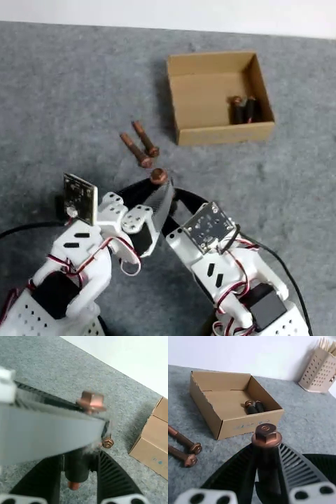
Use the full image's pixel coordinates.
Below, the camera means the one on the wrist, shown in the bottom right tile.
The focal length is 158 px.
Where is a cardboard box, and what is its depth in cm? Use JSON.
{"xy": [249, 426], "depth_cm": 30.2}
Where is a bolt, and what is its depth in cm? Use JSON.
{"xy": [266, 436], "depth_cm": 10.0}
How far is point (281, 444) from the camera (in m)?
0.113
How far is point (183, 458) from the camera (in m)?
0.227
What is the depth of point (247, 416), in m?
0.280
